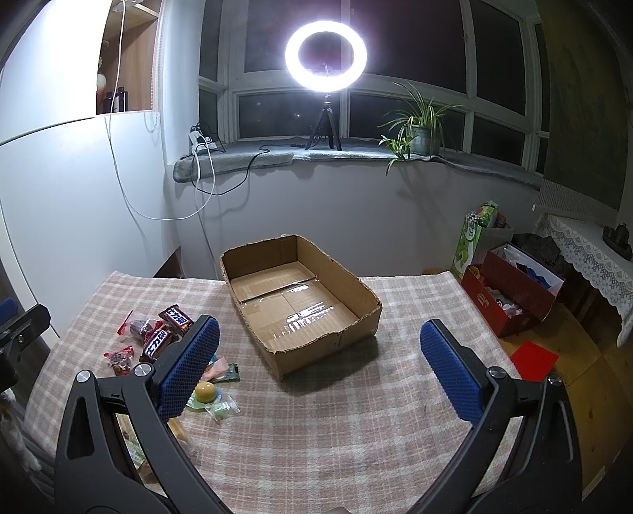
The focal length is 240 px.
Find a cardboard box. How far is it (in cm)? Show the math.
Pixel: (302, 306)
Opposite edges: (243, 319), (347, 270)
Apparent size = √((347 - 243)² + (319 - 270)²) = 115 px
Physical size ≈ 18.2 cm
Depth = focal length × physical size / apparent size = 240 × 18.2 / 115 = 38.0 cm
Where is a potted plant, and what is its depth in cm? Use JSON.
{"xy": [420, 134], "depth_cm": 65.8}
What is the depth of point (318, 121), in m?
0.730
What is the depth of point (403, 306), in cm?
39.1
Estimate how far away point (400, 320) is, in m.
0.362
